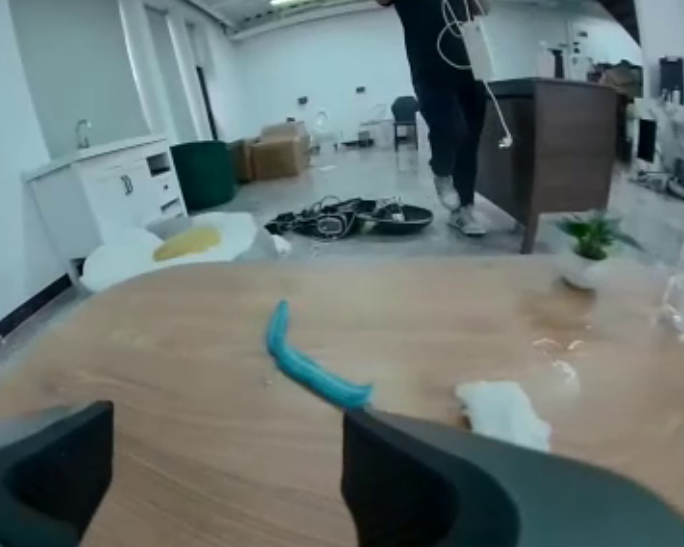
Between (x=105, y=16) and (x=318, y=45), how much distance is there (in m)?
3.75

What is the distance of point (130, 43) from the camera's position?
1993 mm

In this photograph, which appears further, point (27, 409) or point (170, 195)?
point (170, 195)

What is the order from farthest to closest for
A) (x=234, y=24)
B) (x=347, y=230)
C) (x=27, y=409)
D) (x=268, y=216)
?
1. (x=234, y=24)
2. (x=268, y=216)
3. (x=347, y=230)
4. (x=27, y=409)

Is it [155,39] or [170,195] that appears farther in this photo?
[155,39]

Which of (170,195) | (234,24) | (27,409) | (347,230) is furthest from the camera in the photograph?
(234,24)

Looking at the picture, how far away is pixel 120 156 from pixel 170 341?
1683 millimetres

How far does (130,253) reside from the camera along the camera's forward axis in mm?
1158

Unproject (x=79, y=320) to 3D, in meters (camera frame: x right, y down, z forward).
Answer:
(-0.386, 0.079, 0.317)

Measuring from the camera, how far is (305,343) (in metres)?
0.30

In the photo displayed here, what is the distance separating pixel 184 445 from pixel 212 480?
40 mm

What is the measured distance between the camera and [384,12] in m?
4.25

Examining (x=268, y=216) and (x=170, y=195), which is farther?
(x=268, y=216)

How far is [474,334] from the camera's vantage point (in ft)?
0.99

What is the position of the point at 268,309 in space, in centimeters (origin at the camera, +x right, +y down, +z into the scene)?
(-8.7, 4.4, 34.8)

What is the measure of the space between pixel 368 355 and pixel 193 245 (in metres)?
1.09

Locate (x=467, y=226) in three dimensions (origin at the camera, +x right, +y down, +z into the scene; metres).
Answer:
(0.725, -0.261, 1.738)

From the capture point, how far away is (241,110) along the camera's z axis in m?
4.81

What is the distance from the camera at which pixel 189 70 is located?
3.14 m

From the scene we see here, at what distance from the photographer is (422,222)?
5.343ft

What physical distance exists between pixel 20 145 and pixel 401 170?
11.361 ft

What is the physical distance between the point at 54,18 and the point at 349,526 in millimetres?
3140

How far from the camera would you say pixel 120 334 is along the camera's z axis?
295mm
